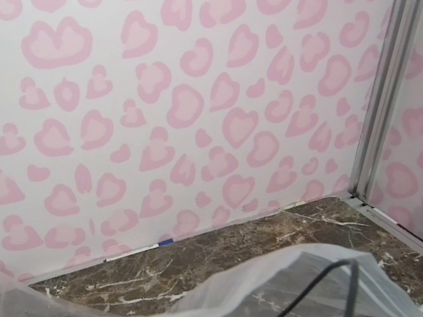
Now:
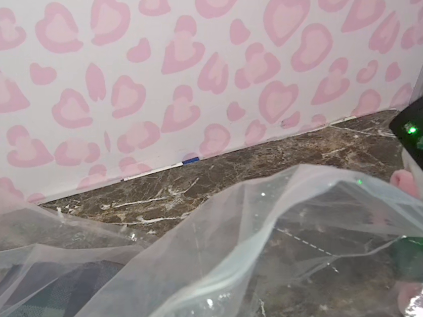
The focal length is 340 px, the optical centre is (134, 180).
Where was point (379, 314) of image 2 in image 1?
out of view
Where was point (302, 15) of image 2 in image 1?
[253, 125]
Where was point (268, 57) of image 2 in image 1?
[228, 156]
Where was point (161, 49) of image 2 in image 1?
[139, 152]
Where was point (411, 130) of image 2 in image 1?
moved
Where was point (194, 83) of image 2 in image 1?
[167, 177]
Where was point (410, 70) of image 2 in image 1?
[345, 164]
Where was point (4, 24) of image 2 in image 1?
[8, 135]
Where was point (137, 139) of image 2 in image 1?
[118, 224]
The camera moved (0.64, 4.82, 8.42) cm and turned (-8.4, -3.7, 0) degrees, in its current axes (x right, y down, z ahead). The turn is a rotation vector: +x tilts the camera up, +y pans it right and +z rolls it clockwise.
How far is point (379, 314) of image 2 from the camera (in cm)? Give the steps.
Match in image 1: out of view, so can't triangulate
Depth by eye ~ 35.4 cm
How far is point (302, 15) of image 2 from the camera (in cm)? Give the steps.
Match in image 1: (253, 125)
Lens distortion: small, but non-square pixels can throw off triangulation
Depth by eye ~ 52.3 cm
